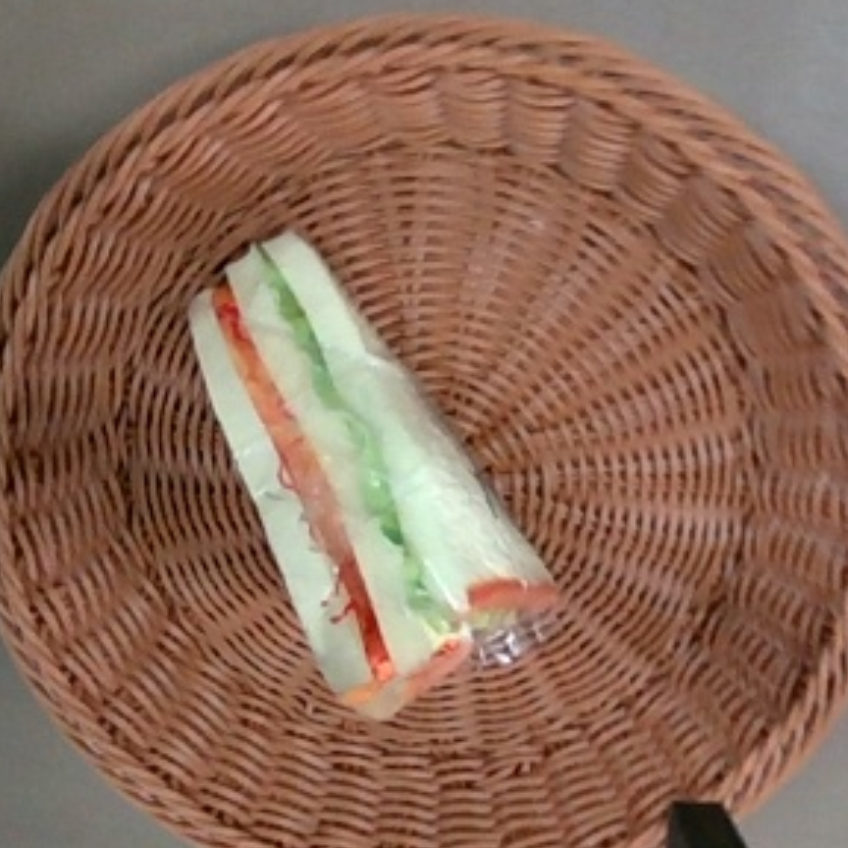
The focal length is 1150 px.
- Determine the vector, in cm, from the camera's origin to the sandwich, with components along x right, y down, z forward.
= -1.8, 0.9, 30.5
